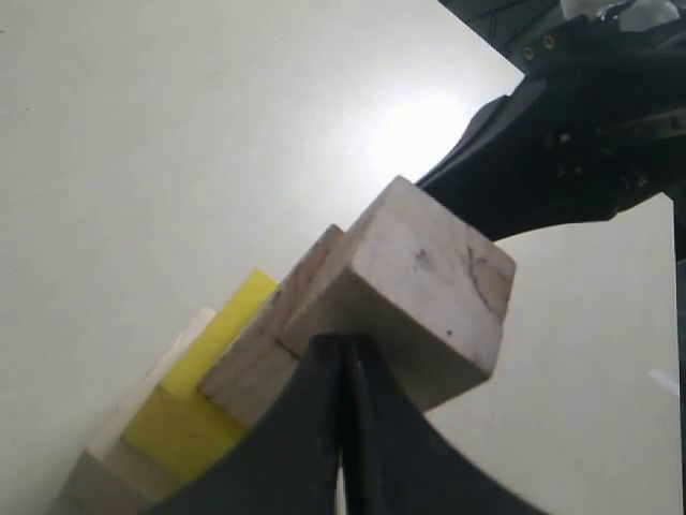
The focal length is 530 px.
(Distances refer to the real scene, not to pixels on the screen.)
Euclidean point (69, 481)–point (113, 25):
13.5 in.
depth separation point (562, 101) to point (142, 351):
4.6 in.
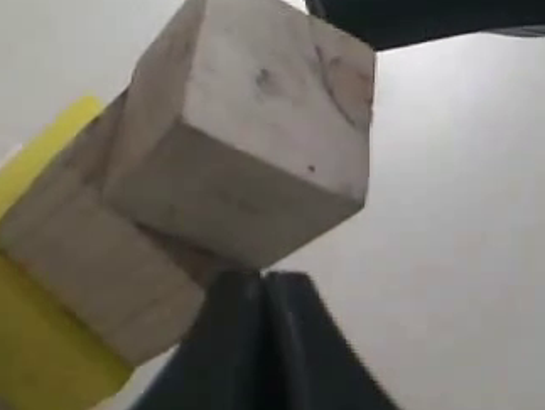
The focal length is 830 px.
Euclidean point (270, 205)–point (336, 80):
1.1 in.
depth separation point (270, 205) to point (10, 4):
9.3 in.
